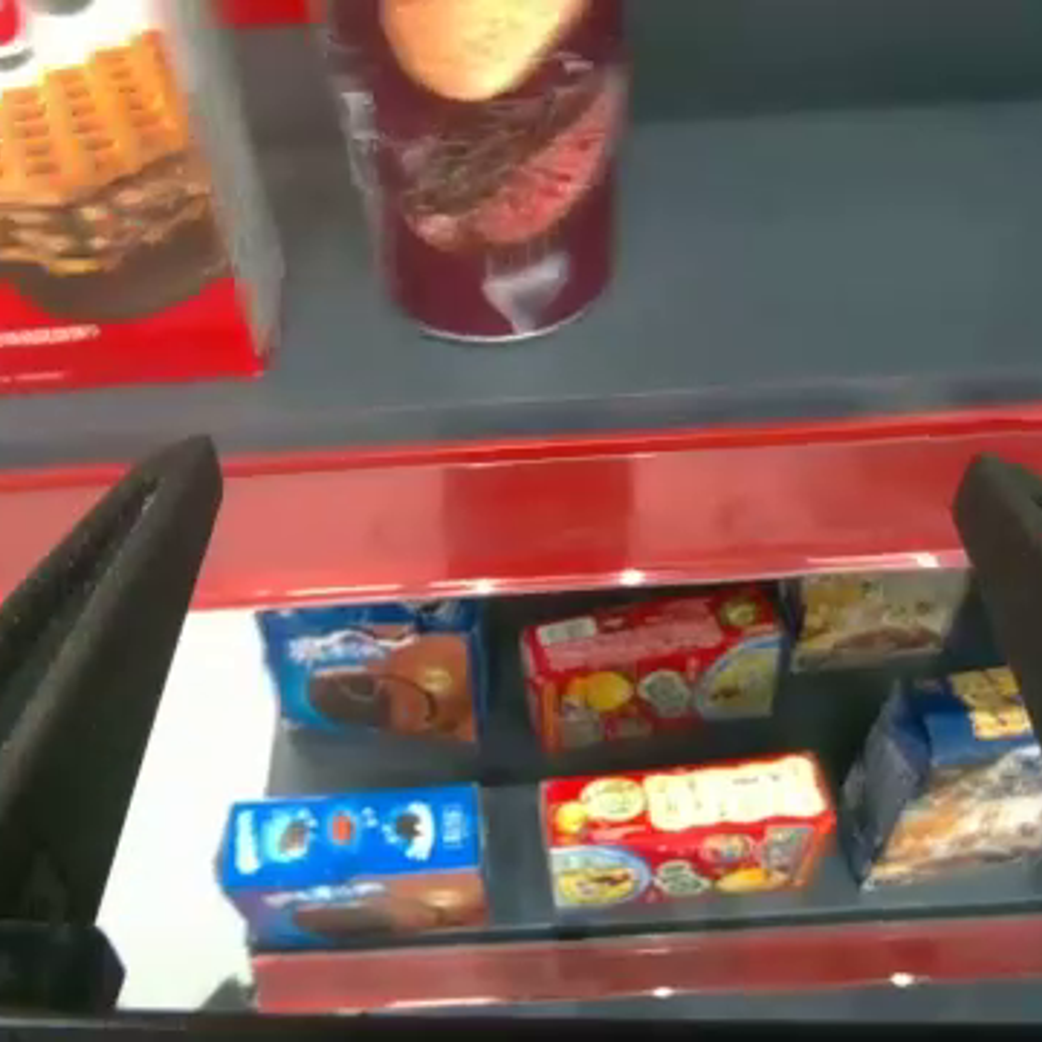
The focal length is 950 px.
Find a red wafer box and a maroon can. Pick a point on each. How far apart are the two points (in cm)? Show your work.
Red wafer box: pixel (50, 201), depth ≈ 18.6 cm
Maroon can: pixel (487, 160), depth ≈ 19.5 cm
Difference across the image ≈ 8.7 cm
Depth difference = 19.5 - 18.6 = 0.9 cm
Straight-line distance = √(difference across the image² + depth difference²) = √(8.7² + 0.9²) = 8.7 cm
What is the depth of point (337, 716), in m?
0.55
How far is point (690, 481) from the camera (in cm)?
21.7
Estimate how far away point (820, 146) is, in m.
0.29
